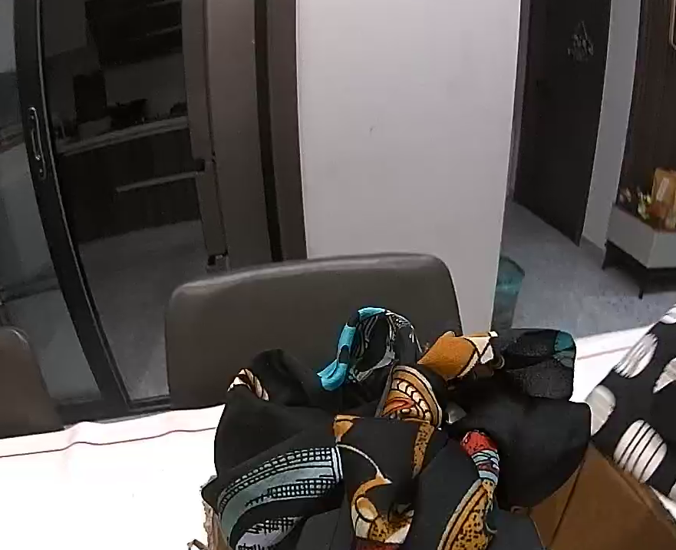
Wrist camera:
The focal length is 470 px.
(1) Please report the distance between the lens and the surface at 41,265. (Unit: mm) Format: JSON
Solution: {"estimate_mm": 1343}
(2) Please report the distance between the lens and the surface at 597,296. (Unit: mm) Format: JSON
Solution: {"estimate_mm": 2104}
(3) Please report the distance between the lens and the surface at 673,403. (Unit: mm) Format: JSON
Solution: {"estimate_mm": 107}
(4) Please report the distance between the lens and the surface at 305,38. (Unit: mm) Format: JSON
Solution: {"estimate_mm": 1075}
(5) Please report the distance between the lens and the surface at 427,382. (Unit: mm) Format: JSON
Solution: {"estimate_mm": 107}
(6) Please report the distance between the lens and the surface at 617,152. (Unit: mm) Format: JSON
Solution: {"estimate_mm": 2193}
